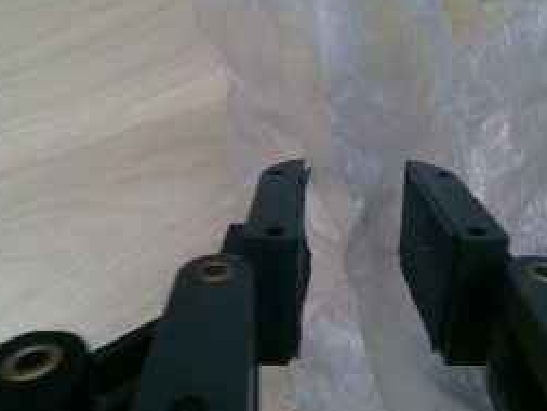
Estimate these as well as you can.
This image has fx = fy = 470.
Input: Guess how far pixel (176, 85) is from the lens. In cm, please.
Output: 25.4
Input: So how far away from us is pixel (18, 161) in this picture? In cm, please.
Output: 21.5
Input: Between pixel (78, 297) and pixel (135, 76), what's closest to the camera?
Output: pixel (78, 297)
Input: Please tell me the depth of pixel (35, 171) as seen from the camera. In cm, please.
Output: 21.3
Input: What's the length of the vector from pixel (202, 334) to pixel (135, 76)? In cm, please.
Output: 21.8
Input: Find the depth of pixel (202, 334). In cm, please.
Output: 6.2
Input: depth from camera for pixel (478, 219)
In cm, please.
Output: 8.1
